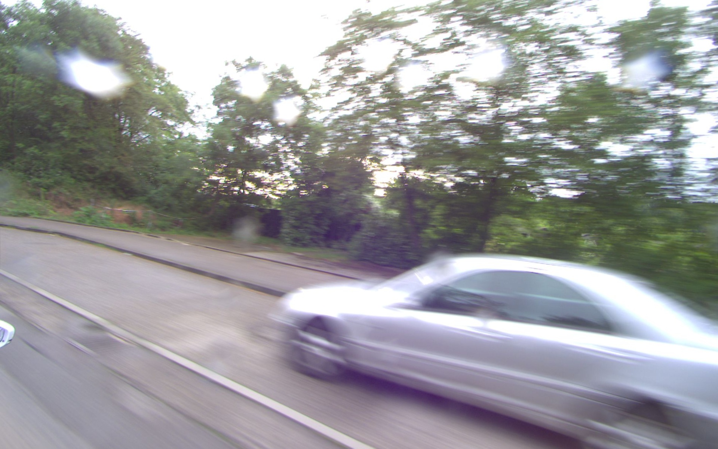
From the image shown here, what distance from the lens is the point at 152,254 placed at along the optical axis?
9831 mm

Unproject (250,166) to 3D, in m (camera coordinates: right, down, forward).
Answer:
(-6.01, -3.56, 20.14)

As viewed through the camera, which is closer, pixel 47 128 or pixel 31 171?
pixel 31 171

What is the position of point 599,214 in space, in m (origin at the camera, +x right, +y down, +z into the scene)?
(8.69, -0.70, 13.43)

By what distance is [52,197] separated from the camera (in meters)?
18.7

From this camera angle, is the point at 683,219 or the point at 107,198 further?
the point at 107,198

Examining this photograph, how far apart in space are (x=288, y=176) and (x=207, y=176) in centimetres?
444

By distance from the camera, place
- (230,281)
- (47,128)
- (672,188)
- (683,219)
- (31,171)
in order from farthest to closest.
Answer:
(47,128)
(31,171)
(683,219)
(672,188)
(230,281)

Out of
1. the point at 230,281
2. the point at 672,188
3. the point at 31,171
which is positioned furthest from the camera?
the point at 31,171

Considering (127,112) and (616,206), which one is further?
(127,112)

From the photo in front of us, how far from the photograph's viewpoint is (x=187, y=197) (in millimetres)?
23528

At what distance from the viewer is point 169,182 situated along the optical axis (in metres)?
20.3

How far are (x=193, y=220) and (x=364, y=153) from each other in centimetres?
1385

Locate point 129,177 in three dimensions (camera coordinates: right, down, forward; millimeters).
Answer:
(-13161, -3136, 21035)

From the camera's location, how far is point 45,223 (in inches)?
569

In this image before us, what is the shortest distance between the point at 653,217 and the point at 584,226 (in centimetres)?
371

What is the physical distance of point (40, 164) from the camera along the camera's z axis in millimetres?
19432

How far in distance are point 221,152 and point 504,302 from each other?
768 inches

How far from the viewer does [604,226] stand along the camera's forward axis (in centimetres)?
1417

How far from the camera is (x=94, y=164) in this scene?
20.1m

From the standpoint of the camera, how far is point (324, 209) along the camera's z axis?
2192cm

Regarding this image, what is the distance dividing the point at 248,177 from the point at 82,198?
9.56 metres

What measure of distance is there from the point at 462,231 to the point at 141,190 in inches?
728
